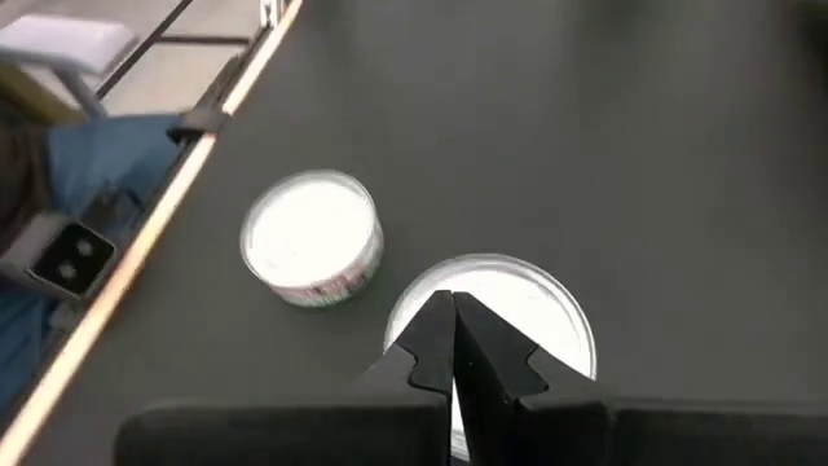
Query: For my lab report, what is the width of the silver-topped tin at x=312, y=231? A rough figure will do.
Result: Roughly 82 mm.
